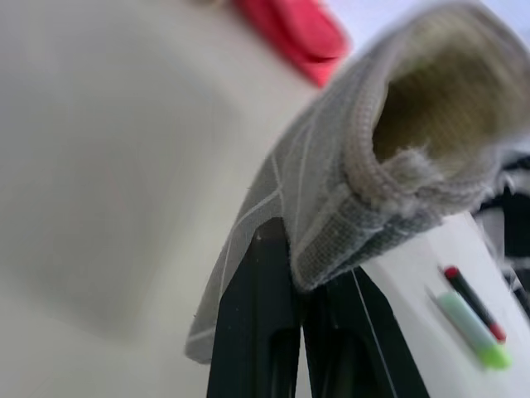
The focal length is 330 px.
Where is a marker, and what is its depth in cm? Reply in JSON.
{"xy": [453, 275], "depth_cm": 35.8}
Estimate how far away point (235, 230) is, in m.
0.124
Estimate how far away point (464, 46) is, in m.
0.066
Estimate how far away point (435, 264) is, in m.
0.355
